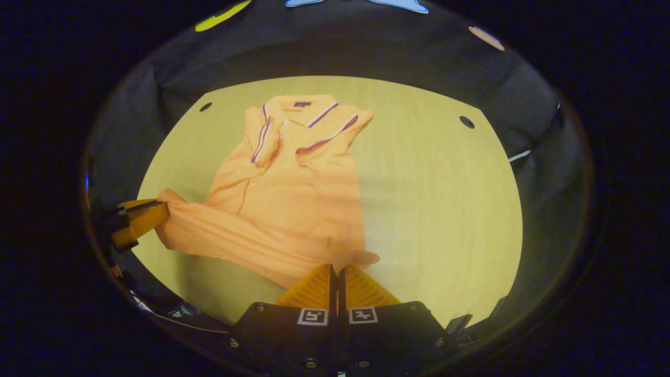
<question>Estimate the true distance between the spot at (324,214) and the spot at (327,238).
[A] 1.5 inches
[B] 2.9 inches</question>
<answer>A</answer>
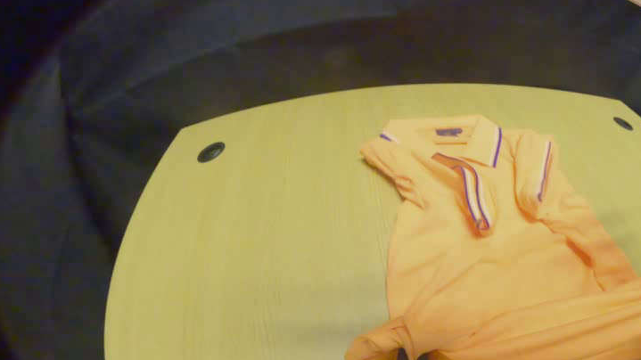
<question>Estimate the true distance between the spot at (197,219) and the spot at (613,59).
[A] 19.4 inches
[B] 37.2 inches</question>
<answer>B</answer>
